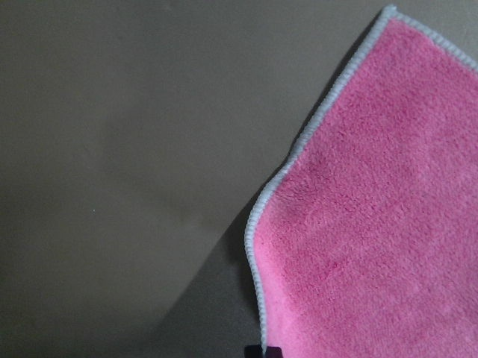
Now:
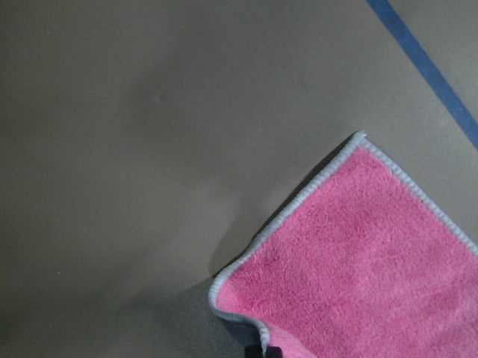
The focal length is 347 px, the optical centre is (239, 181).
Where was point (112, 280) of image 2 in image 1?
[149, 214]
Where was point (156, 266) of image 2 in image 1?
[193, 191]
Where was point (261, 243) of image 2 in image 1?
[302, 147]
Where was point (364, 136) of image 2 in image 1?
[395, 8]
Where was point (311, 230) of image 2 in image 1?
[356, 123]
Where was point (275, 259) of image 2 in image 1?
[321, 162]
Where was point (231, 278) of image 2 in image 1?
[276, 192]
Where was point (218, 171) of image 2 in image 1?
[243, 75]
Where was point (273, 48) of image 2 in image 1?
out of view
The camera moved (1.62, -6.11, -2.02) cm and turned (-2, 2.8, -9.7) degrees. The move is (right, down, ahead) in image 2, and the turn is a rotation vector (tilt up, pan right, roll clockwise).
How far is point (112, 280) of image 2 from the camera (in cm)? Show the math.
Match in image 1: (149, 214)
Lens distortion: small
With the camera's turn undone = (149, 214) rotated by (2, -2.8, 9.7) degrees = (128, 185)
Disparity in y = 185 - 280 = -95 px
Pixels from centre = 185 - 181 = 4 px
Depth = (focal length · move down - pixels from centre · move ahead) / disparity = (347 · (-6.11) - 4 · (-2.02)) / (-95) = (-2120.17 - (-8.08)) / (-95) = -2112.09 / (-95) = 22.2 cm
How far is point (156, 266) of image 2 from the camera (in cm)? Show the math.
Match in image 1: (193, 191)
Lens distortion: small
With the camera's turn undone = (193, 191) rotated by (2, -2.8, 9.7) degrees = (176, 170)
Disparity in y = 170 - 266 = -96 px
Pixels from centre = 170 - 181 = -11 px
Depth = (focal length · move down - pixels from centre · move ahead) / disparity = (347 · (-6.11) - (-11) · (-2.02)) / (-96) = (-2120.17 - 22.22) / (-96) = -2142.39 / (-96) = 22.3 cm
